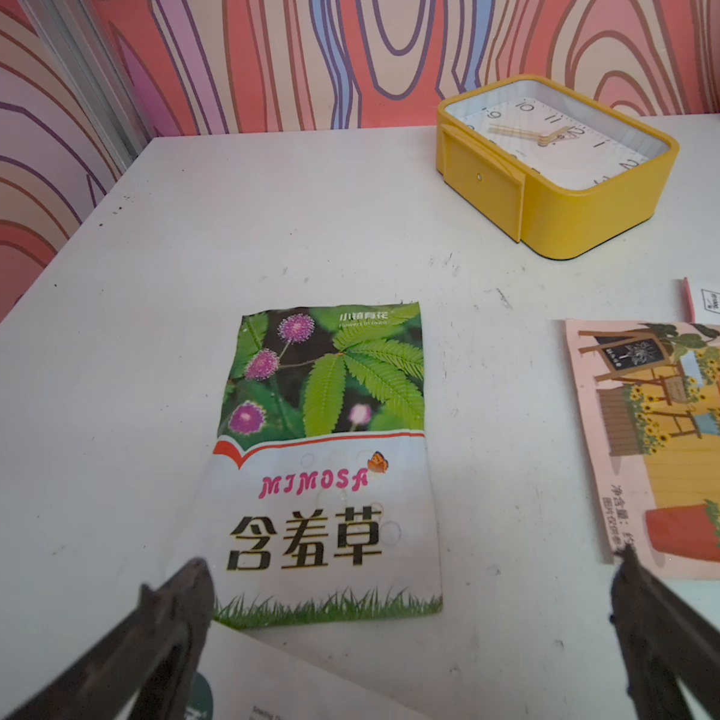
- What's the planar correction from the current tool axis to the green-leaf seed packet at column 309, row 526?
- left 3.9 centimeters, then down 4.4 centimeters
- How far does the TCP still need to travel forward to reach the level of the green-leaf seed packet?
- 5.4 centimeters
